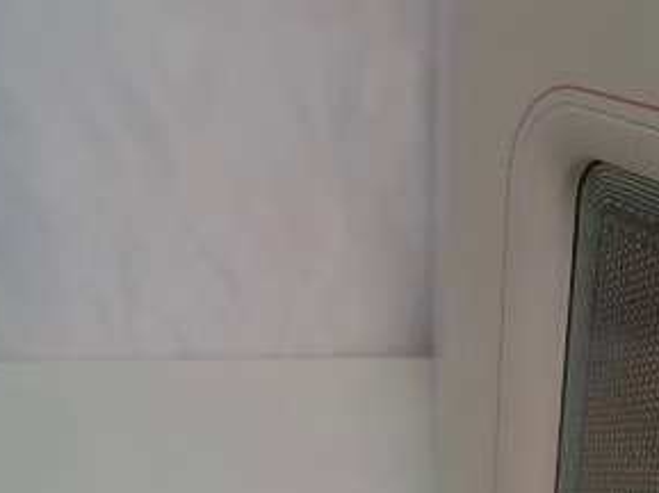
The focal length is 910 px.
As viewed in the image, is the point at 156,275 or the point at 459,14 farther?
the point at 156,275

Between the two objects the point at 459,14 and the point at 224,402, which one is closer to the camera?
the point at 459,14

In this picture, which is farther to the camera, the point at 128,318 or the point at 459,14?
the point at 128,318

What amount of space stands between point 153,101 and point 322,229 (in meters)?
0.117

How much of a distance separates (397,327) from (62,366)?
0.203m

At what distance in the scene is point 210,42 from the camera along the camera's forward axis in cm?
51.8

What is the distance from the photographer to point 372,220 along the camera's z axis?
54.8 cm

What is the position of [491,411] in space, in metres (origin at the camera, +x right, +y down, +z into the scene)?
(0.047, 0.049, 0.261)

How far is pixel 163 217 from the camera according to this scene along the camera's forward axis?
55.4 centimetres

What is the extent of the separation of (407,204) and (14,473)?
254mm

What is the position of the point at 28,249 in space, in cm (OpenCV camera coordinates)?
(-17.2, 0.3, 56.5)

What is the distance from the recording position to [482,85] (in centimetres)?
23.6

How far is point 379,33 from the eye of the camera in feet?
1.676

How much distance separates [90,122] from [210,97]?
2.69 inches

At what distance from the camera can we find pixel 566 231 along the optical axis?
0.230 m

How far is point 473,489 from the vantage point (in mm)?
279

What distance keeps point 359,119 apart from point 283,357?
0.516 ft

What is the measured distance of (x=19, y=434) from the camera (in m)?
0.498

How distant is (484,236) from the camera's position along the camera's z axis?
0.247m

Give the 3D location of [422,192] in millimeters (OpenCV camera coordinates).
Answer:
(56, -32, 540)

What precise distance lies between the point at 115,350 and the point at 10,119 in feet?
0.479
